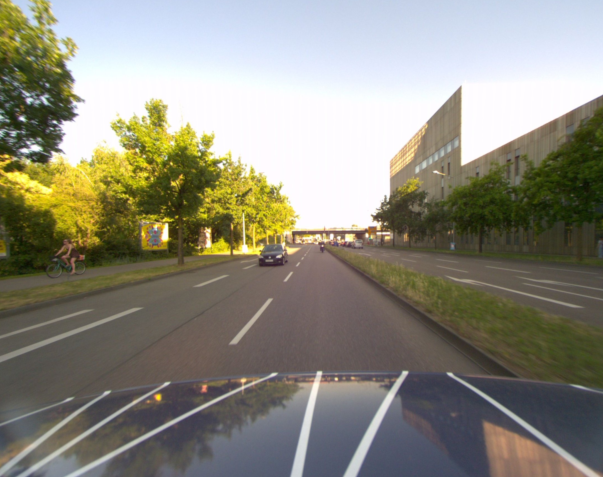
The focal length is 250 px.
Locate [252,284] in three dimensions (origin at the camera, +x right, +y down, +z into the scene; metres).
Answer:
(-1.85, 1.84, 10.14)

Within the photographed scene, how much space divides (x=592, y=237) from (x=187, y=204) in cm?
3276

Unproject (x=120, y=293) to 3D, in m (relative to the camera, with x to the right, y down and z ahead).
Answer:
(-6.50, 2.01, 9.68)

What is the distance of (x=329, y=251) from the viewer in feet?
110

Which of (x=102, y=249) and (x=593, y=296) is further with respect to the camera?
(x=102, y=249)

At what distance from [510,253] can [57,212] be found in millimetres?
37230

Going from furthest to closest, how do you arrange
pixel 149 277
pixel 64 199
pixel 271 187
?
pixel 271 187 → pixel 64 199 → pixel 149 277

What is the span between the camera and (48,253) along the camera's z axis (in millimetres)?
18600

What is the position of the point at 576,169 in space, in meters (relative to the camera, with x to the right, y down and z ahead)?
(17.45, -4.33, 14.81)

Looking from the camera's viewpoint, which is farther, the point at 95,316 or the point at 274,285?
the point at 274,285

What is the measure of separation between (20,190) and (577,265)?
1333 inches

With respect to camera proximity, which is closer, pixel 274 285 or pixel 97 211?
pixel 274 285

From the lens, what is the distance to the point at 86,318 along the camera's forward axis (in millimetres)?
6404

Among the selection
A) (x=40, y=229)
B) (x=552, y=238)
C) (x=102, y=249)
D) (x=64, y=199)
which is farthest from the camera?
(x=552, y=238)

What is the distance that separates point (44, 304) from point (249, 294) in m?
5.39

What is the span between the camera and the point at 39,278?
511 inches

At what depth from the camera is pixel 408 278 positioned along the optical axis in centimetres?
797

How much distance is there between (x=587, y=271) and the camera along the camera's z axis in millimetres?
12129

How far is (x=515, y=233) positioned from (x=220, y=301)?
35.4 metres

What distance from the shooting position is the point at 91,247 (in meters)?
19.7

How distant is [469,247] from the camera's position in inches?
1487

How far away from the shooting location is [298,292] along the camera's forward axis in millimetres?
8305

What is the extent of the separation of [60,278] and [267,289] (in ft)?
34.1
